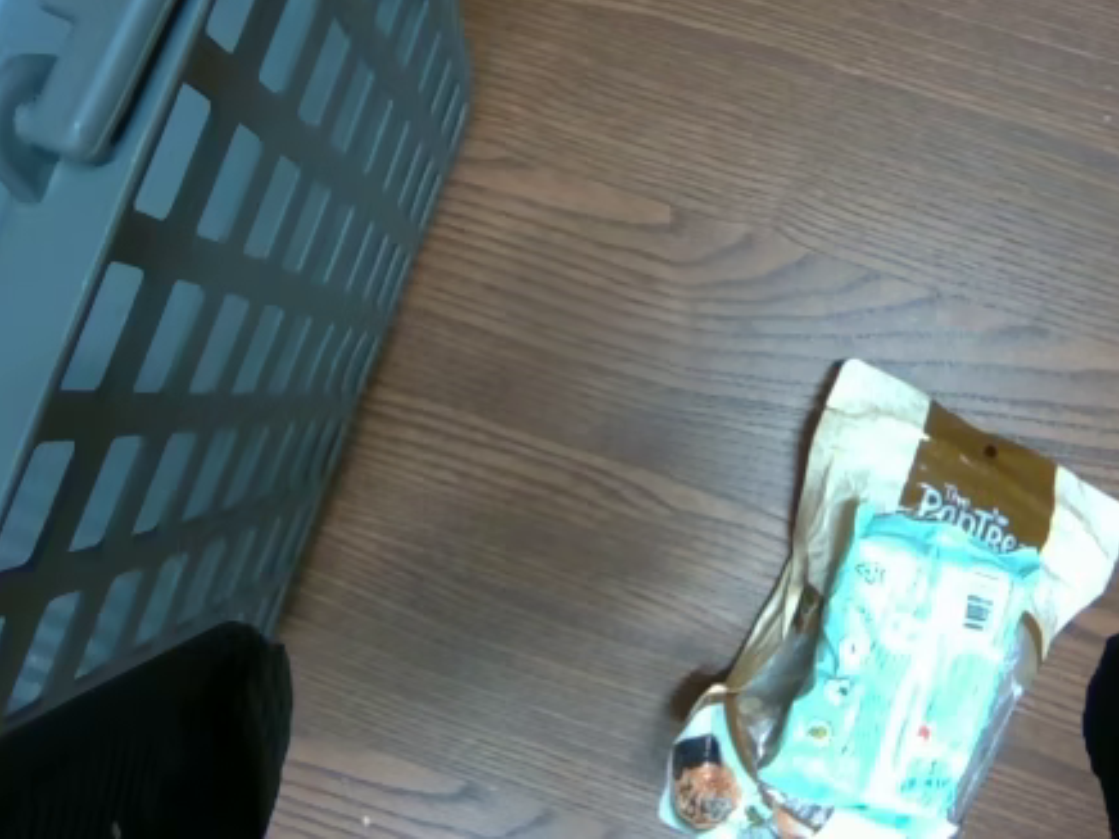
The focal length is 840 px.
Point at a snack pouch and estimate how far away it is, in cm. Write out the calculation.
Pixel: (953, 540)
Endpoints: (771, 595), (1013, 702)
Apparent size = √((1013 − 771)² + (702 − 595)²) = 265 px
Physical size ≈ 11.0 cm
Depth = focal length × physical size ÷ apparent size = 840 × 11.0 ÷ 265 = 34.9 cm
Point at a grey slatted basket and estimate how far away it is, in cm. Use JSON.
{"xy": [124, 296], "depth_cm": 16.7}
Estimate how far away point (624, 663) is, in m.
0.387
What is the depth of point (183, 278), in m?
0.187
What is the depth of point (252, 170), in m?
0.202
